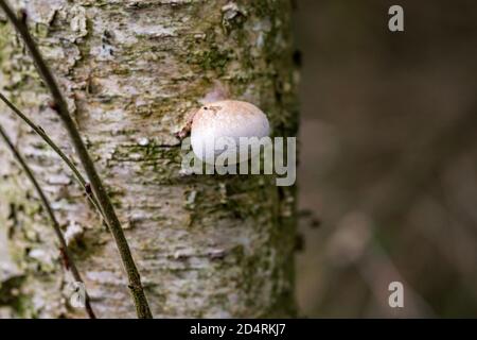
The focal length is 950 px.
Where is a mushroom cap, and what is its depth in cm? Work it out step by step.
Location: (225, 126)
Edge pixels: (191, 138), (263, 113)
Apparent span = sqrt((263 - 191)**2 + (138 - 113)**2) = 76 px
Real span ~ 5.2 cm
Distance = focal length * real span / apparent span = 950 * 5.2 / 76 = 65.0 cm
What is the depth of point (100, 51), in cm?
67.3
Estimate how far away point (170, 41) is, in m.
0.671
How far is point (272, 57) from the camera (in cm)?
72.5
